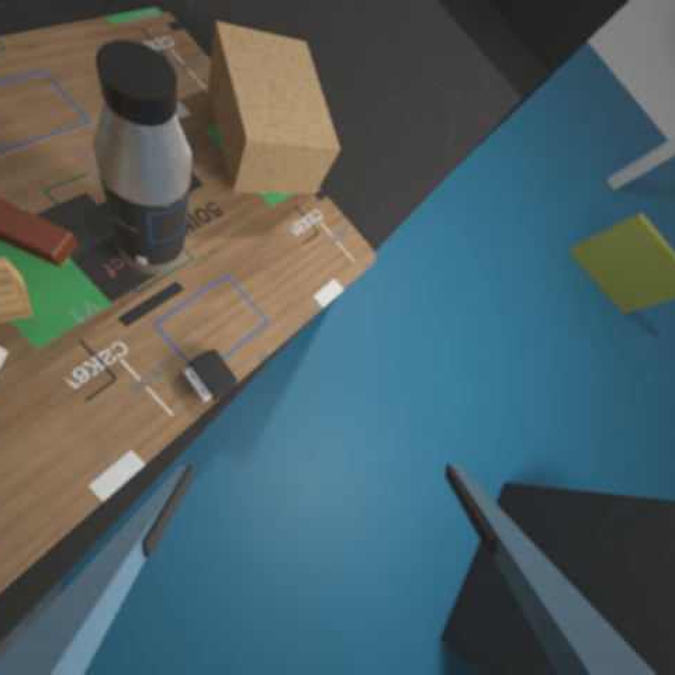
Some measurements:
Q: Please say whether the plug at x=210, y=376 lies to the right of the robot's hand. Yes or no?
A: no
Q: Check the distance from my fingertips to the spot at pixel x=149, y=33. Answer in centimeters. Use a full sentence.
A: The gap between the jaw tips and the spot at pixel x=149, y=33 is about 41.4 cm.
Q: My fingers need to get to the bottle at x=142, y=155. Left or right, up or down, forward or back, by how much each? Answer in centimeters. Use a full sentence.
A: To bring the fingertips to the bottle at x=142, y=155, the gripper must move 8.3 cm left, 13.3 cm up and 5.2 cm forward.
Q: What's the distance between the gripper's fingertips and the box at x=269, y=111? Answer in centimeters. Use a full sentence.
A: Measured at the fingertips, my distance to the box at x=269, y=111 is 27.0 cm.
Q: What's the approach-axis offset to the block at x=16, y=227 from the fingertips? Answer in centimeters. Use a full sentence.
A: The approach depth from the fingertips to the block at x=16, y=227 is about 10.6 cm.
Q: lateral/vertical alignment correction for the block at x=16, y=227
Answer in centimeters. Use a full sentence.
A: For the TCP to aim directly at the block at x=16, y=227, the required in-plane correction is 19.3 cm left and 10.4 cm up.
